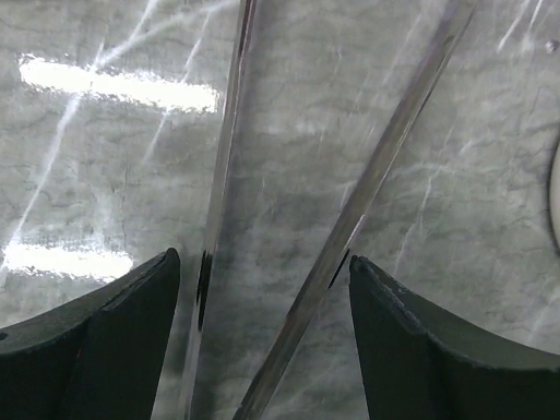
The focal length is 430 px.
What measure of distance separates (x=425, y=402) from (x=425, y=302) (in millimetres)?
32

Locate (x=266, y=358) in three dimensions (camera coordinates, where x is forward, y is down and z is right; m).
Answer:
(0.167, 0.058, -0.005)

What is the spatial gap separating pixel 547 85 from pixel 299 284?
128 mm

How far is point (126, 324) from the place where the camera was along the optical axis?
3.93 inches

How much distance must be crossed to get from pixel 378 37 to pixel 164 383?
0.155m

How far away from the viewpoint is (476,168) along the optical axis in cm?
17.1

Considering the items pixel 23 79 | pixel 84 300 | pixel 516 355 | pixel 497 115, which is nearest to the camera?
pixel 516 355

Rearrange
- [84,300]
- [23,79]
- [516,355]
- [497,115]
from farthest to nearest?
[497,115] → [23,79] → [84,300] → [516,355]

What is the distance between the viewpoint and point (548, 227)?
0.177 meters

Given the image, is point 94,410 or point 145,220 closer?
point 94,410

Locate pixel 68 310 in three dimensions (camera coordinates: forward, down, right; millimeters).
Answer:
(92, 22, -46)

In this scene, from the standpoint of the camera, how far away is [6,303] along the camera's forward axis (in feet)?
0.500

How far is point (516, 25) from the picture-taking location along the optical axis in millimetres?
167

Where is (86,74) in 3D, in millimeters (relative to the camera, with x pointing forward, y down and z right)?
(148, -47, -67)

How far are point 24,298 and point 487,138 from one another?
0.612ft

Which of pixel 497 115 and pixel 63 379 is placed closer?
pixel 63 379

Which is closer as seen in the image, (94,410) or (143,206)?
(94,410)

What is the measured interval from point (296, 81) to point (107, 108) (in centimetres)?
6.8

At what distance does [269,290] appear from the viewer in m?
0.165

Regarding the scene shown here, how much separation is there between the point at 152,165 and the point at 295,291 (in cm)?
7.2

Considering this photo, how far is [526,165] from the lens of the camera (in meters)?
0.174

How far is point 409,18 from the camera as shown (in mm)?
161

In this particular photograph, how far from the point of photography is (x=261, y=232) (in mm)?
162
